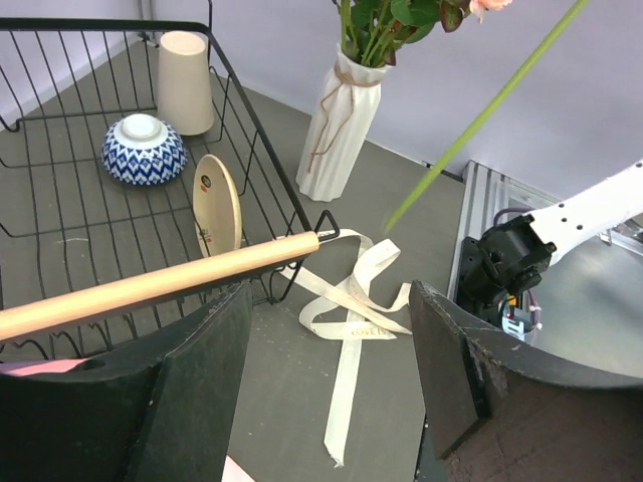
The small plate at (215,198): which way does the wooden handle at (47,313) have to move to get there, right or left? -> right
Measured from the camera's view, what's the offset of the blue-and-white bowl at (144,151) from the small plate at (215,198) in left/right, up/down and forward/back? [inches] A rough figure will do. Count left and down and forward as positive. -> [+4, -3, +1]
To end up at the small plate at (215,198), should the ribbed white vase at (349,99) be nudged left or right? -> left
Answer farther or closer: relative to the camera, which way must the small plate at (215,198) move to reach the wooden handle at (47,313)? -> closer
